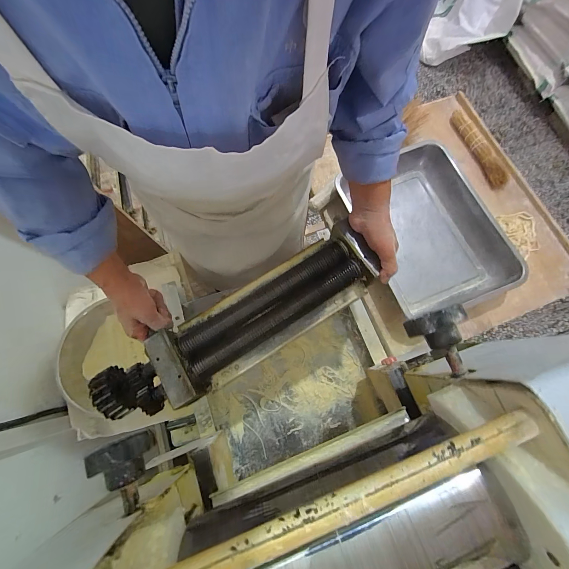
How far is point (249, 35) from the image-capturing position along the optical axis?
0.161 meters

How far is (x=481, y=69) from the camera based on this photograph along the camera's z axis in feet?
5.237

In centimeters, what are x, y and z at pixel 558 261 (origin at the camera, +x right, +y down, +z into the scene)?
(65.5, -5.5, 64.7)

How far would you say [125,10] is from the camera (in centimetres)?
12.8

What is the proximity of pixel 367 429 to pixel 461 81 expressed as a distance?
7.005 feet

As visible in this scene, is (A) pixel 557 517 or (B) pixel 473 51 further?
(B) pixel 473 51

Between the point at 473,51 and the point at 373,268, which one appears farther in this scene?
the point at 473,51

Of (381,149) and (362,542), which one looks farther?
(381,149)

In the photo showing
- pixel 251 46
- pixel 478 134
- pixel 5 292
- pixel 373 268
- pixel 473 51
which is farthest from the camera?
pixel 473 51

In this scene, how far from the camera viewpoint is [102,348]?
26.64 inches

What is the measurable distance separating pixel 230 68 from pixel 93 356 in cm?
72.6

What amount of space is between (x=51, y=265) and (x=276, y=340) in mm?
662

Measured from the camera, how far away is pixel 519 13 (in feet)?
4.319

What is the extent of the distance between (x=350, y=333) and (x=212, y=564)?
0.533 m

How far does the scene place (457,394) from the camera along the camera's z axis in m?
0.257

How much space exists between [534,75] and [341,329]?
6.208ft

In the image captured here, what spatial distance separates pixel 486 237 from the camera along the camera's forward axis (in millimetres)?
618

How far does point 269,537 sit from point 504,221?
2.651 feet

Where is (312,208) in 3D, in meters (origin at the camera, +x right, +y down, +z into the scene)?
(0.068, -0.183, 0.650)

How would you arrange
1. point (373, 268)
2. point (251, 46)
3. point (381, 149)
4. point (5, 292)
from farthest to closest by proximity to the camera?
point (5, 292) > point (373, 268) > point (381, 149) > point (251, 46)

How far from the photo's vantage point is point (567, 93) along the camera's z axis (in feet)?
4.405

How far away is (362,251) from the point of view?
1.421 feet

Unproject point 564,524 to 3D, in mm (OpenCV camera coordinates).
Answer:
(178, 153, 172)
